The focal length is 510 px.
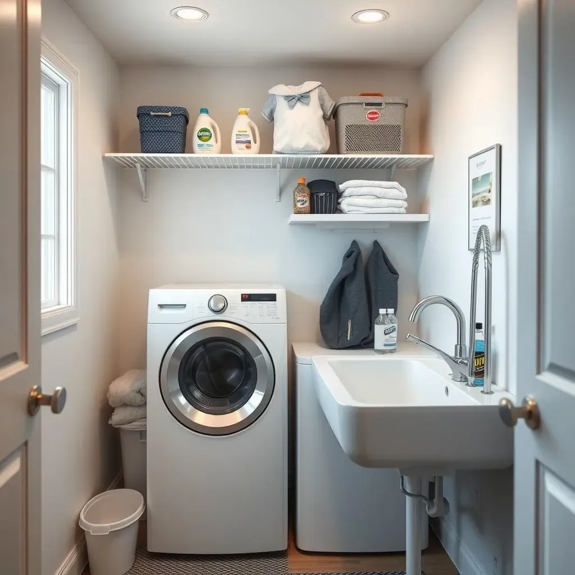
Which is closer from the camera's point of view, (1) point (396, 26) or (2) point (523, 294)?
(2) point (523, 294)

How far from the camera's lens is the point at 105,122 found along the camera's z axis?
98.6 inches

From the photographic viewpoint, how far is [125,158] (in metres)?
2.46

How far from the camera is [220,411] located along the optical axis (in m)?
2.31

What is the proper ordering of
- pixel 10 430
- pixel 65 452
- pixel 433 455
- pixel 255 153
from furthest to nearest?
pixel 255 153
pixel 65 452
pixel 433 455
pixel 10 430

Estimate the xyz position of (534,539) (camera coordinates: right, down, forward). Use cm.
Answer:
(49, 50, 102)

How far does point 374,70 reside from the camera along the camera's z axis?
276 cm

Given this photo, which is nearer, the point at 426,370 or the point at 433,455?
the point at 433,455

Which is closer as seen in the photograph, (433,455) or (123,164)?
(433,455)

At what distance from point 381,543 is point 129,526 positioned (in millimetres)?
1105

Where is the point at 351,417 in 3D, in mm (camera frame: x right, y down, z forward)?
(201, 410, 1619)

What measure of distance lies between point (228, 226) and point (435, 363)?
4.22ft

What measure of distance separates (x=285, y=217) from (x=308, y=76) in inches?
29.8

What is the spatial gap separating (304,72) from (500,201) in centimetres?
139

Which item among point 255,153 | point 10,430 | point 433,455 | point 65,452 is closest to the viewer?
point 10,430

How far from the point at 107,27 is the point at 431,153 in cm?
163

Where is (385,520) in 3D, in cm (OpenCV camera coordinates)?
(44, 104, 230)

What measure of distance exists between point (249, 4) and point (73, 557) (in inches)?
92.7

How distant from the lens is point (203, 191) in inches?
108

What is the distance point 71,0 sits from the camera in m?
2.02

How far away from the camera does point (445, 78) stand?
94.3 inches

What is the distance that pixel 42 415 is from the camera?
185cm

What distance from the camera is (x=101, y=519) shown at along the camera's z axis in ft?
7.64
